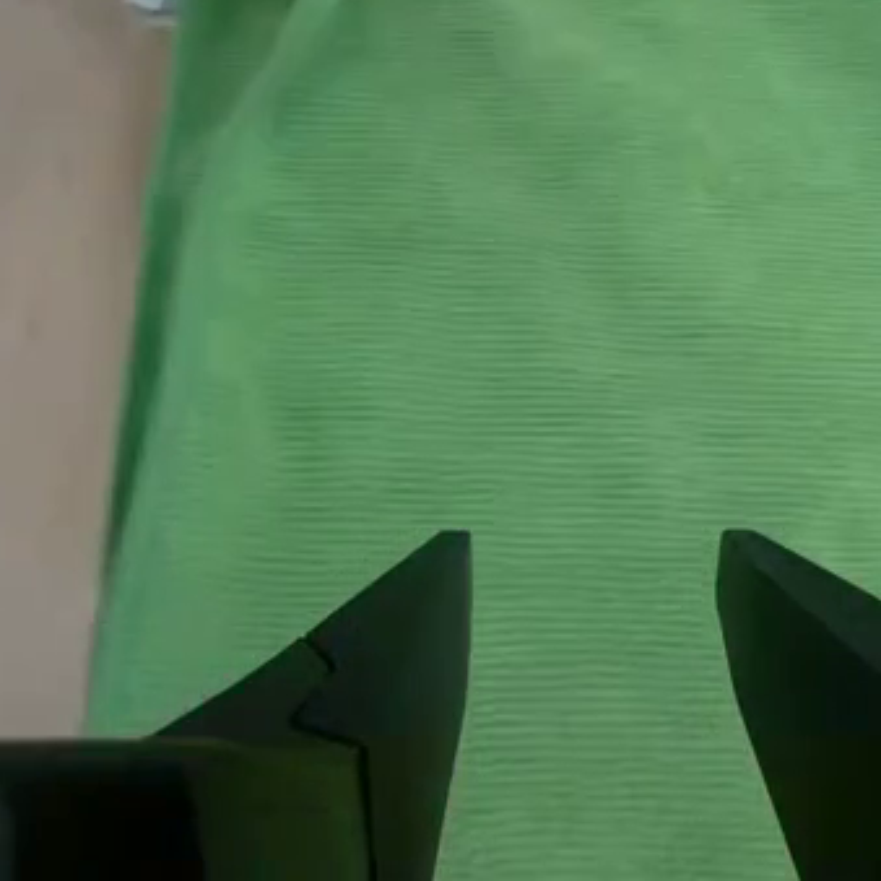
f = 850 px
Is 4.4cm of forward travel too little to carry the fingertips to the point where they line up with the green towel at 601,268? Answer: yes
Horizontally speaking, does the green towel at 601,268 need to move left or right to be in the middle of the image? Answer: left
